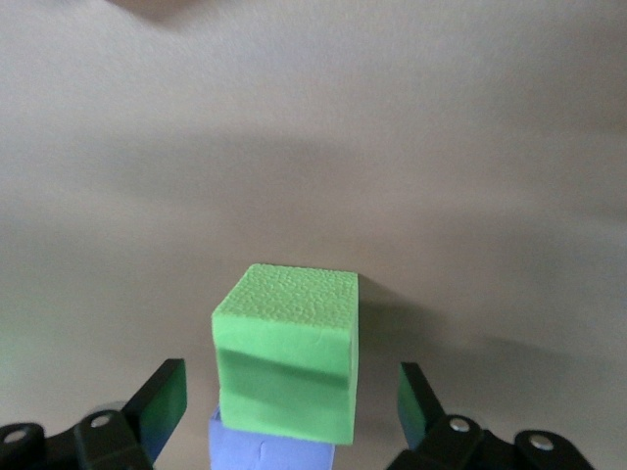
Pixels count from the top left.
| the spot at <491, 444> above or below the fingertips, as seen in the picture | below |
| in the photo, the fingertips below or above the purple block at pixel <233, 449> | above |
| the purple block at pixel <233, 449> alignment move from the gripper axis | 29 mm left, 39 mm down |
